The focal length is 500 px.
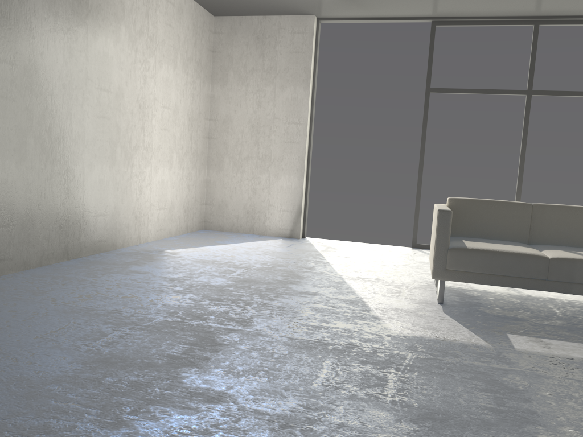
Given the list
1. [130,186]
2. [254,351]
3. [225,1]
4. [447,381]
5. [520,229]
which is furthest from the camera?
[225,1]

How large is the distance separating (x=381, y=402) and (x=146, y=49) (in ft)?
12.7

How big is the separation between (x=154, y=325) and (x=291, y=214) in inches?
139

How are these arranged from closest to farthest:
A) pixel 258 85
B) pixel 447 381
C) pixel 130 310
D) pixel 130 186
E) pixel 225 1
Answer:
pixel 447 381 < pixel 130 310 < pixel 130 186 < pixel 225 1 < pixel 258 85

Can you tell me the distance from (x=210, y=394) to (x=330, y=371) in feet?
1.64

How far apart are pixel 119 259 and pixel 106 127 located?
107cm

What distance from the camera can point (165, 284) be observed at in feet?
10.5

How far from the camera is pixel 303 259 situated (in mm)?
4441

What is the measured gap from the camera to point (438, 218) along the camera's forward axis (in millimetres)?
3120

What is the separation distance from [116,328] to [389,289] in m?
1.89

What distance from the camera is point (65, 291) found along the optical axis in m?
2.89

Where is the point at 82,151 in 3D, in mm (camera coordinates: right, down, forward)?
(-1572, -503, 3794)

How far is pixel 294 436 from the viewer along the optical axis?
1.46m

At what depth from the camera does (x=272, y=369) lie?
195 centimetres

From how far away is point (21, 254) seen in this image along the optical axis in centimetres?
330

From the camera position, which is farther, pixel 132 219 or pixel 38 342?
pixel 132 219

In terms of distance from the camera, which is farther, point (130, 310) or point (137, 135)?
point (137, 135)

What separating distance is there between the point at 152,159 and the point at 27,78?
1661 mm

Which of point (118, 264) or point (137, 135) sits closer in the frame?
point (118, 264)

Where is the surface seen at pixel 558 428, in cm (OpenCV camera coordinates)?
(86, 67, 162)

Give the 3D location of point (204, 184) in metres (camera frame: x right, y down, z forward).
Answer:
(-1.03, -0.41, 6.01)

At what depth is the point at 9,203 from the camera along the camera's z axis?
3.16 m

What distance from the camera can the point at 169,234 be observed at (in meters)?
5.26
